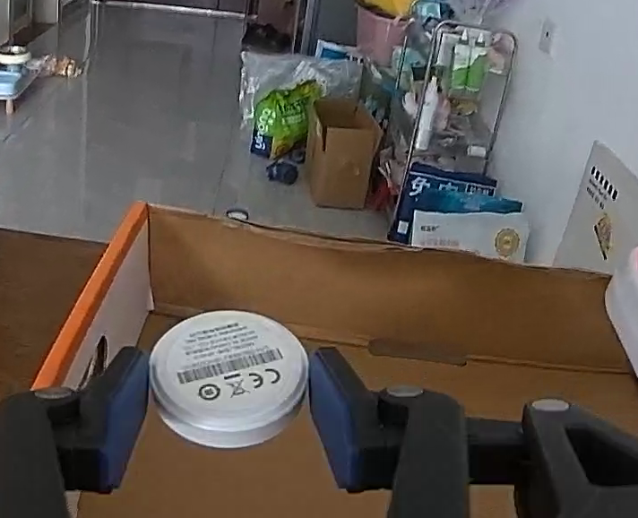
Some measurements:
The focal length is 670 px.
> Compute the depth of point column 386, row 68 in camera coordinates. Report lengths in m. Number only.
2.19
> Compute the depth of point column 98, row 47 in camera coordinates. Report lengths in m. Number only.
3.31
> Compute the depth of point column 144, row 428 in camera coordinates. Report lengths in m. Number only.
0.29
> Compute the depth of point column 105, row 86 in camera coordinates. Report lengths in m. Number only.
2.82
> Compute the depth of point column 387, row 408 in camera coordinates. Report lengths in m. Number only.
0.11
